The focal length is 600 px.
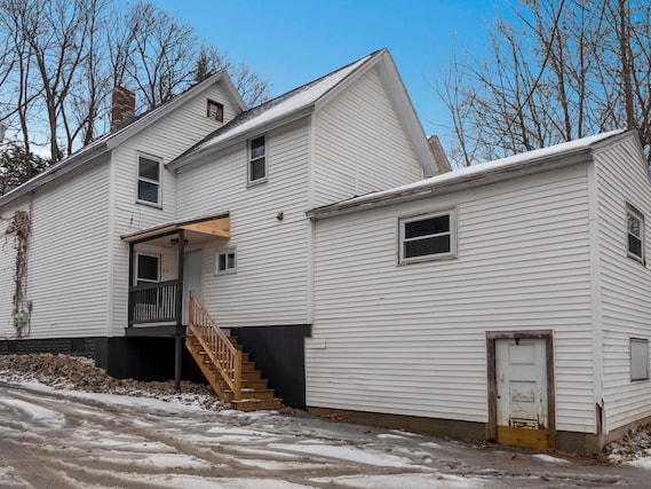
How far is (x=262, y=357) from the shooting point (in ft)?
42.5

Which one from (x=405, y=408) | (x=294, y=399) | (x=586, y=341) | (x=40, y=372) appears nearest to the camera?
(x=586, y=341)

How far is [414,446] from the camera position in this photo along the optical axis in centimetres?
877

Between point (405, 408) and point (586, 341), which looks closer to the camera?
point (586, 341)

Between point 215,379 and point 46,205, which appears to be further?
point 46,205

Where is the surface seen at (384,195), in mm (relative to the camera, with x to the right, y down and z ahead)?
(1088, -899, 11024)

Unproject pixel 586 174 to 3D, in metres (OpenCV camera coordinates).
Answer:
(3.78, -1.01, 8.72)

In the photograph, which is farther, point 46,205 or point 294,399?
point 46,205

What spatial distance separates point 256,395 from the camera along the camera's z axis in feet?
40.0

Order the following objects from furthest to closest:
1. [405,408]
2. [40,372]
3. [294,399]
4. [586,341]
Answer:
[40,372], [294,399], [405,408], [586,341]

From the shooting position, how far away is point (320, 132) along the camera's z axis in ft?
43.6

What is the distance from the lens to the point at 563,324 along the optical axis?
8680 millimetres

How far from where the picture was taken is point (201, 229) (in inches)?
537

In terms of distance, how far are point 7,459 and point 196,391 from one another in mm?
6177

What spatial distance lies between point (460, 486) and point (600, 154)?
17.5 feet

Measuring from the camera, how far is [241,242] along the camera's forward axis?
549 inches

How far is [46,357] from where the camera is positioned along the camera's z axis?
15948mm

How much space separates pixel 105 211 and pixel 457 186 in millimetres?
9187

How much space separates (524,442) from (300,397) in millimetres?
4776

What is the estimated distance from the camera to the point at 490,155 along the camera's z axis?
833 inches

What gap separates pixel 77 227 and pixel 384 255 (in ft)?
30.3

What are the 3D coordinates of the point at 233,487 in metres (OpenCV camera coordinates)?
(-0.93, 2.46, 6.13)

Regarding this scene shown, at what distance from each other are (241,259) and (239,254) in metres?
0.16
